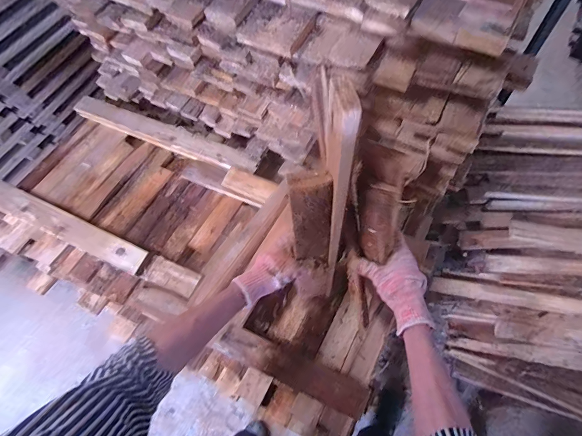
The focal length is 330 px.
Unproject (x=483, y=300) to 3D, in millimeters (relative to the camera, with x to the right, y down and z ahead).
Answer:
(644, 275, 1056)

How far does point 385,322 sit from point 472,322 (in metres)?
0.60

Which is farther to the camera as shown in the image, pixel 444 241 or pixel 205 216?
pixel 444 241

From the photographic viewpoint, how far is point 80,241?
0.77 meters

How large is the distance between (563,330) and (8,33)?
2102mm

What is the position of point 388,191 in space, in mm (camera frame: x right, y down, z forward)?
(121, -33, 398)

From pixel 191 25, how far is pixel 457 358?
118.0cm

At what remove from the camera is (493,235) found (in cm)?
100.4

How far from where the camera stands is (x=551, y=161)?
1.00m

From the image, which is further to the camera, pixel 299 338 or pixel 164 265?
pixel 164 265

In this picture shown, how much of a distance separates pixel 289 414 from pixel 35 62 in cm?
149.6

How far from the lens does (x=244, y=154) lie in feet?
2.81

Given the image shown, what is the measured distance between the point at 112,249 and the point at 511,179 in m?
1.15

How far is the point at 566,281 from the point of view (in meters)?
1.00

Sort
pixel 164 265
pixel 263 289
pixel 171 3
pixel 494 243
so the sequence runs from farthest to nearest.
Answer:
1. pixel 494 243
2. pixel 164 265
3. pixel 171 3
4. pixel 263 289

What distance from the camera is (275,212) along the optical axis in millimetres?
704

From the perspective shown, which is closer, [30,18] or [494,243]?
[494,243]

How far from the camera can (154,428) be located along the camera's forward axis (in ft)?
4.08

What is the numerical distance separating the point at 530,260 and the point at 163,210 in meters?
1.11

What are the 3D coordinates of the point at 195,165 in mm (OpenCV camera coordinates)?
(-250, -140, 887)

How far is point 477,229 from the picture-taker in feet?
3.35

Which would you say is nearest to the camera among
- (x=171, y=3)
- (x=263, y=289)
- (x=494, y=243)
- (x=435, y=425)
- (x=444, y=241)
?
(x=435, y=425)

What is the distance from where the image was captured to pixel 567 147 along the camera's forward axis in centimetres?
100.4
